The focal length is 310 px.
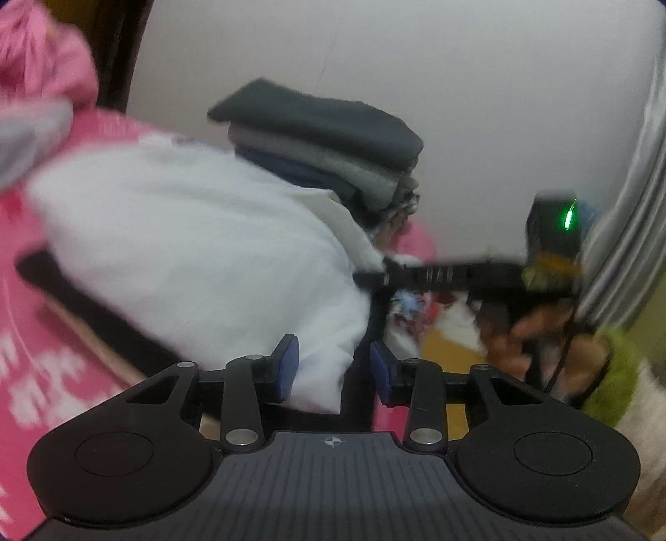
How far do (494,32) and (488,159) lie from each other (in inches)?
20.71

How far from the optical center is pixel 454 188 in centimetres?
112.6

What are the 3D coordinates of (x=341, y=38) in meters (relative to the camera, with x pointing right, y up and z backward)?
(0.031, 0.907, -0.960)

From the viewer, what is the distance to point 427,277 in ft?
0.651

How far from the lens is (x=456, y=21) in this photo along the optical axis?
0.805 m

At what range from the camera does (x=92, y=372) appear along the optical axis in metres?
0.148

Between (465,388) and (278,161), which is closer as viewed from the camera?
(465,388)

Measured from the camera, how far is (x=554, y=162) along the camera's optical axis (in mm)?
941

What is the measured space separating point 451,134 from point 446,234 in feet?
1.332

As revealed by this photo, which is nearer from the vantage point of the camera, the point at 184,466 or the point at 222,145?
the point at 184,466

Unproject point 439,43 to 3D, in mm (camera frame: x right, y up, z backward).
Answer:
(391, 848, -873)

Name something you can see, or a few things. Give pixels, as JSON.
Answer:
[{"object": "white garment", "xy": [187, 233]}, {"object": "pink bed", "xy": [37, 366]}]

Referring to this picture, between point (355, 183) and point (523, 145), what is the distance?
1036 mm

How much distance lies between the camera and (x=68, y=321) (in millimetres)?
142

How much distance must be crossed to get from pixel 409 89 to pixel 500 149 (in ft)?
1.364

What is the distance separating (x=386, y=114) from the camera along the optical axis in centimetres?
42.6

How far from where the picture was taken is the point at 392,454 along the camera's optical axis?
0.055 metres

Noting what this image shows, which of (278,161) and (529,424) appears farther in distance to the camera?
(278,161)
